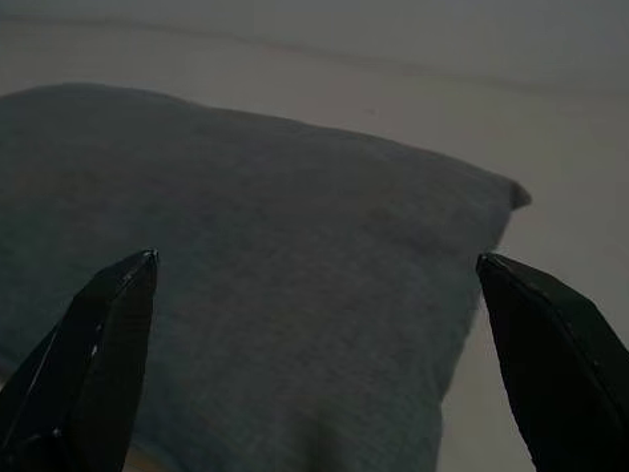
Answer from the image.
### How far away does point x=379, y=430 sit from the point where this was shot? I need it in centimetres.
It's 23.0cm away.

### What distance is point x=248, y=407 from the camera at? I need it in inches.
Estimated at 8.9in.

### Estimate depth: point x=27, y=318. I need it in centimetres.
26.0cm from the camera.

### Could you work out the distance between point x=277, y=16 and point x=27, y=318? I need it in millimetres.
It's about 731mm.

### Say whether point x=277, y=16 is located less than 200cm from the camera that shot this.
yes

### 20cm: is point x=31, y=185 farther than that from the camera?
yes

